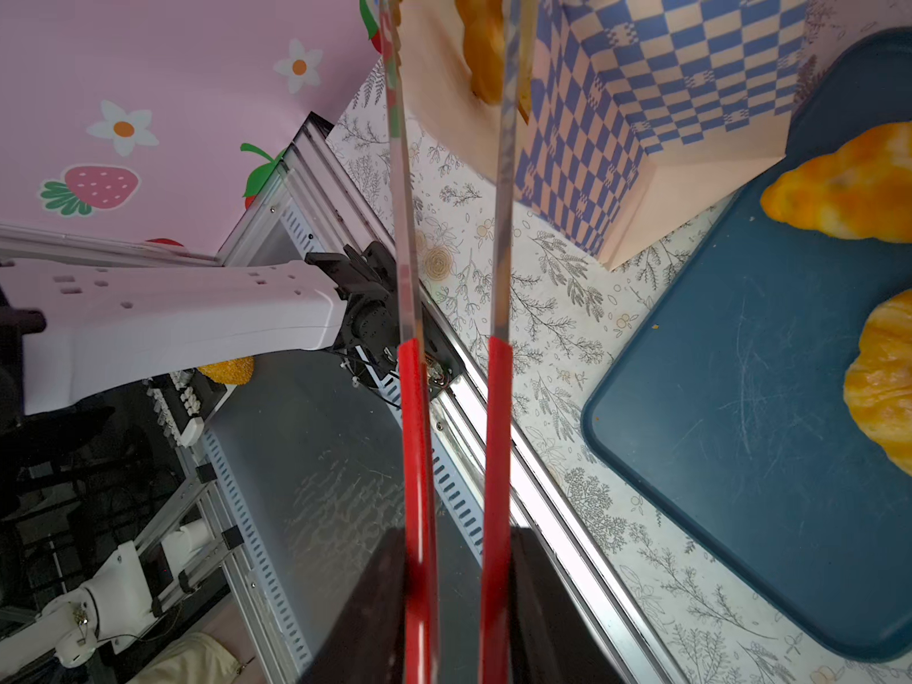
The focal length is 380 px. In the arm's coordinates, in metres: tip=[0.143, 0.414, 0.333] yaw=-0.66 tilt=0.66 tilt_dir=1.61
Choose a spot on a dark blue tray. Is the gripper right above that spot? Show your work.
Dark blue tray: pixel (718, 419)
Where the gripper would land: (452, 557)
Gap right in the picture ≈ 0.101 m
Gap up in the picture ≈ -0.005 m, after correcting for the viewing angle (in raw pixels, the point is above the landing spot)
Picture right, in the arm's axes = (cos(yaw), sin(yaw)) = (cos(-0.66), sin(-0.66)) = (0.790, -0.613)
Picture up, in the arm's axes = (-sin(yaw), cos(yaw)) = (0.613, 0.790)
Move = gap right · picture right + gap up · picture up = 0.101 · (0.790, -0.613) + (-0.005) · (0.613, 0.790) = (0.077, -0.066) m
New position = tip + move = (0.143, 0.414) + (0.077, -0.066) = (0.220, 0.348) m
Length of the move = √(0.077² + (-0.066)²) = 0.101 m
Lined up (within 0.02 m)? 0.101 ≥ 0.02, so no
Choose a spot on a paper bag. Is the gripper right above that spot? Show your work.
Paper bag: pixel (665, 84)
Where the gripper would land: (452, 557)
Gap right in the picture ≈ 0.054 m
Gap up in the picture ≈ 0.182 m
Picture right, in the arm's axes = (cos(yaw), sin(yaw)) = (cos(-0.66), sin(-0.66)) = (0.790, -0.613)
Picture up, in the arm's axes = (-sin(yaw), cos(yaw)) = (0.613, 0.790)
Move = gap right · picture right + gap up · picture up = 0.054 · (0.790, -0.613) + 0.182 · (0.613, 0.790) = (0.154, 0.111) m
New position = tip + move = (0.143, 0.414) + (0.154, 0.111) = (0.297, 0.525) m
Length of the move = √(0.154² + 0.111²) = 0.190 m
Lined up (within 0.02 m)? 0.190 ≥ 0.02, so no
